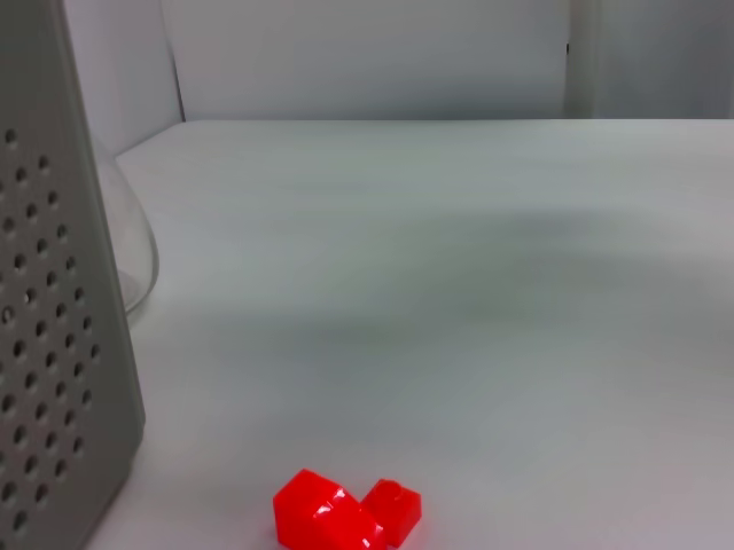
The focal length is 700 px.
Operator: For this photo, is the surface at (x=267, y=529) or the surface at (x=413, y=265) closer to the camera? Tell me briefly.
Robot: The surface at (x=267, y=529), by the look of it.
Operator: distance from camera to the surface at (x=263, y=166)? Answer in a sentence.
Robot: It's 58.9 cm away.
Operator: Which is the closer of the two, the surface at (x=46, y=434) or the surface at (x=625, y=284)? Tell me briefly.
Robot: Going with the surface at (x=46, y=434).
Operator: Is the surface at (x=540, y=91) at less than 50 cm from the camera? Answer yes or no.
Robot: no
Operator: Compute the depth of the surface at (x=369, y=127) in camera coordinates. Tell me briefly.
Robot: About 68.0 cm from the camera.
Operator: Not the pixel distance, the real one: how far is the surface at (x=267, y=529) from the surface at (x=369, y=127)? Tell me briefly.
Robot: Roughly 50.7 cm.
